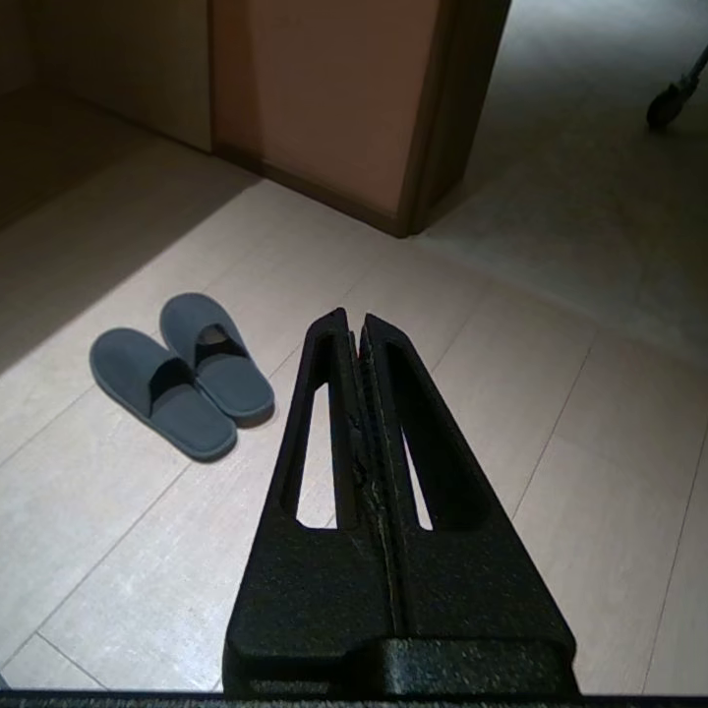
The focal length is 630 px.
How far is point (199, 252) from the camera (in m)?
1.155
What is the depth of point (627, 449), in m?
0.936
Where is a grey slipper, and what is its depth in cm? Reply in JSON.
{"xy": [144, 377], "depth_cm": 87.8}
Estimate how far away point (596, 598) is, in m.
0.775
